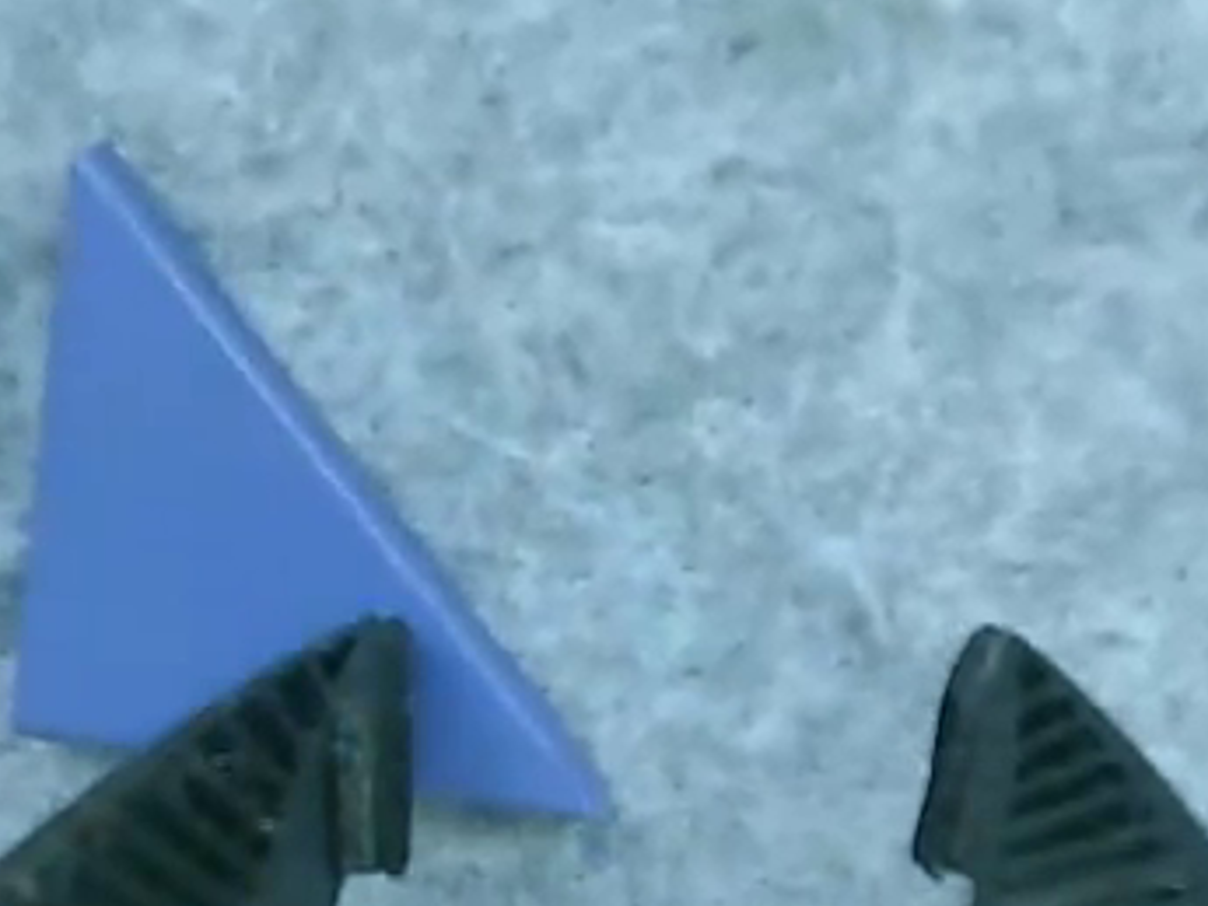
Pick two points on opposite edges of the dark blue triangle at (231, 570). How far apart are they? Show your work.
Actual size ≈ 3.6 cm
Edge pixels: (23, 733), (363, 469)
Size in pixels = √((363 - 23)² + (733 - 469)²) = 430 px
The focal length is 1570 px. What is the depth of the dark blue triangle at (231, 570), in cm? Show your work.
Depth = focal length · actual size / size in pixels = 1570 · 3.6 / 430 = 13.1 cm
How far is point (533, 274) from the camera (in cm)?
12.8
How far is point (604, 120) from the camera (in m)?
0.127
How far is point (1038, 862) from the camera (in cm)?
9.5
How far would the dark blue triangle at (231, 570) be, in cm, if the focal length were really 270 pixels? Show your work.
Depth = focal length · actual size / size in pixels = 270 · 3.6 / 430 = 2.3 cm
